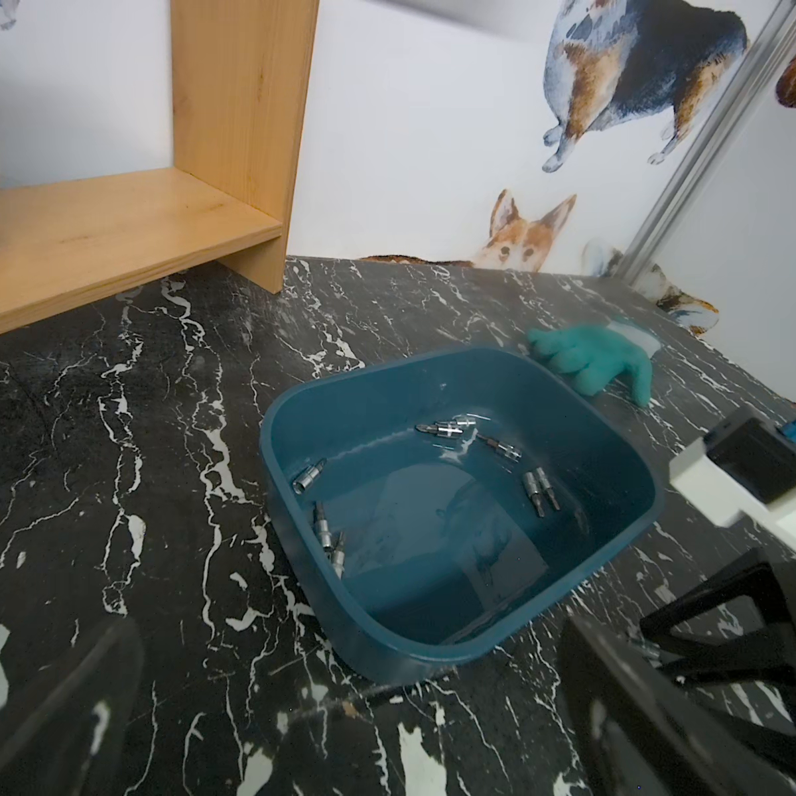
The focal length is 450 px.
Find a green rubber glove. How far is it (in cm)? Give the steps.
Location: (589, 352)
Opposite edges: (532, 349), (651, 372)
Span in the image = sqrt((651 - 532)^2 + (372 - 349)^2) = 121 px
Actual span ≈ 13.6 cm
Depth = focal length * actual span / span in the image = 450 * 13.6 / 121 = 50.6 cm
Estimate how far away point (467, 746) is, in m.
0.21
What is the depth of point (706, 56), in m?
0.60
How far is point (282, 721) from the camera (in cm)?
20.5
